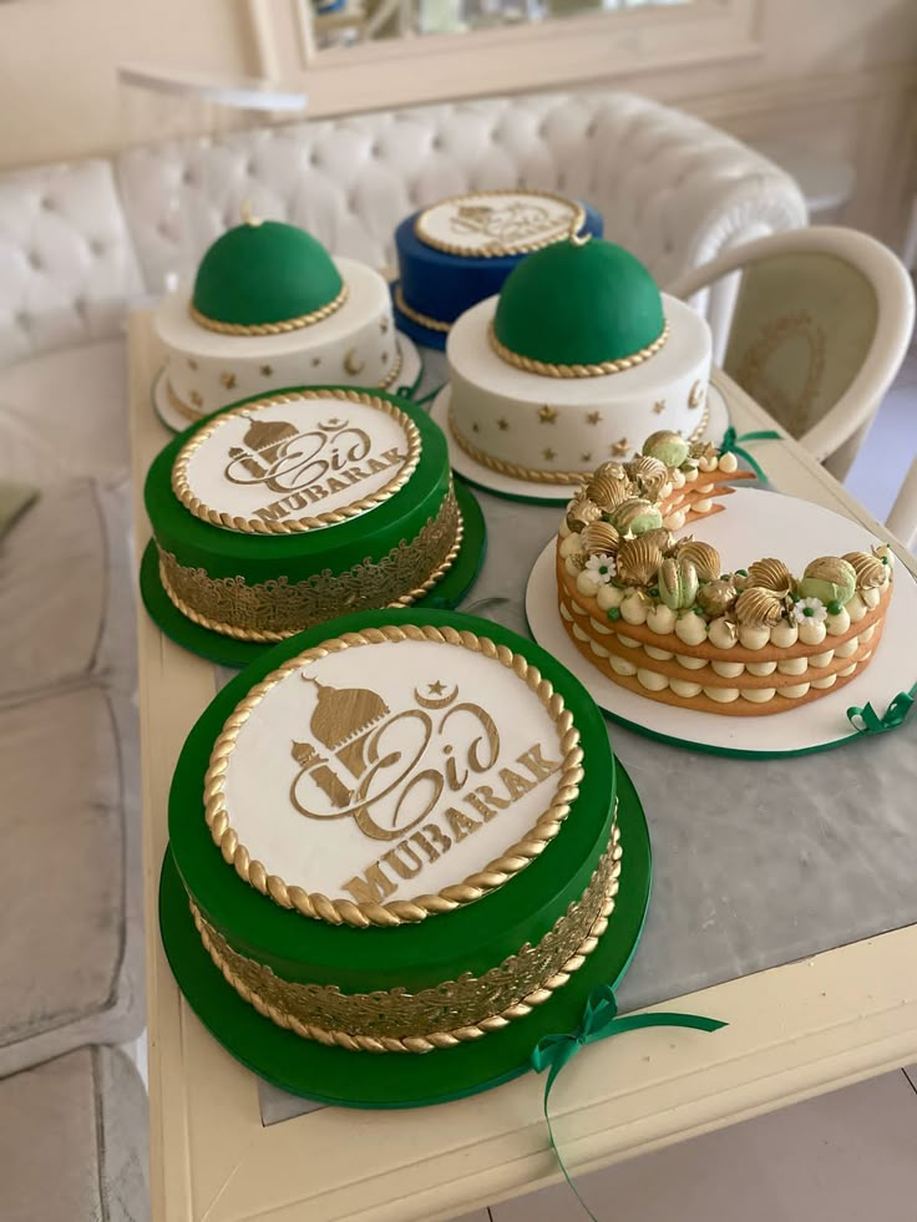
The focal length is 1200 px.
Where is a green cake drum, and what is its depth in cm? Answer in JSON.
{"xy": [403, 835], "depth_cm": 73.3}
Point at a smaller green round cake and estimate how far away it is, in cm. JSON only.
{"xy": [302, 512], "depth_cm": 94.5}
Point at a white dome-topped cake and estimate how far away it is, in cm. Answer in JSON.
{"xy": [576, 364], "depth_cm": 105.5}
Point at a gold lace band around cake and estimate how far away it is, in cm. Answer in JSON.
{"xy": [430, 1005], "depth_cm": 70.5}
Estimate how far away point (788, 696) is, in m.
0.856
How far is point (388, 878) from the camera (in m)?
0.714
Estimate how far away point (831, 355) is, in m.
1.338
